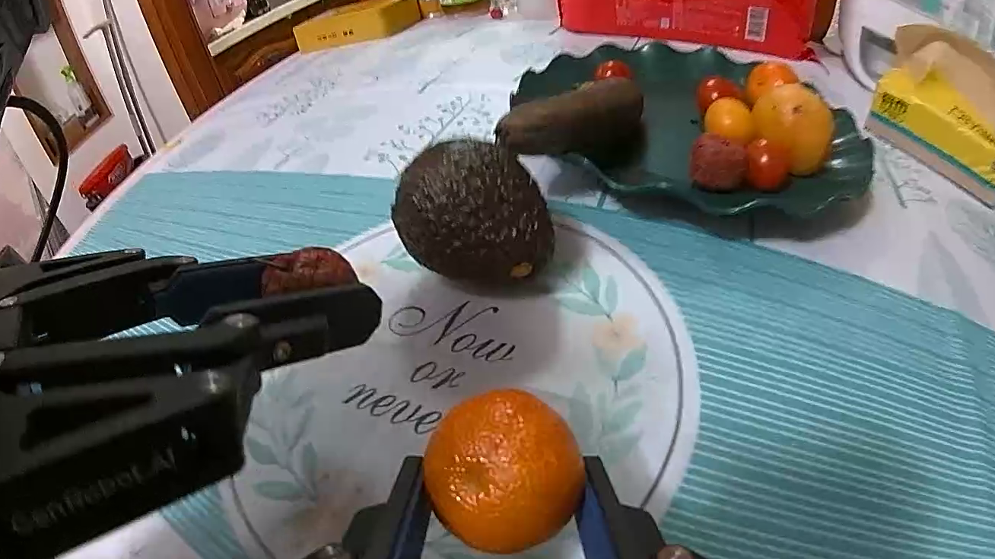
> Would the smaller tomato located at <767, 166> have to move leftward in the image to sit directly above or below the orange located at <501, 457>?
Yes.
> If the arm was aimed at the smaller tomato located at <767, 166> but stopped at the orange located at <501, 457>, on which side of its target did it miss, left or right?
Left.
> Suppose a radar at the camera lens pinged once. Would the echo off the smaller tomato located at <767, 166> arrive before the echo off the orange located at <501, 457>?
No.
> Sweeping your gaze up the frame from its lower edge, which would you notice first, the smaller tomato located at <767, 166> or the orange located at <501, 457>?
The orange.
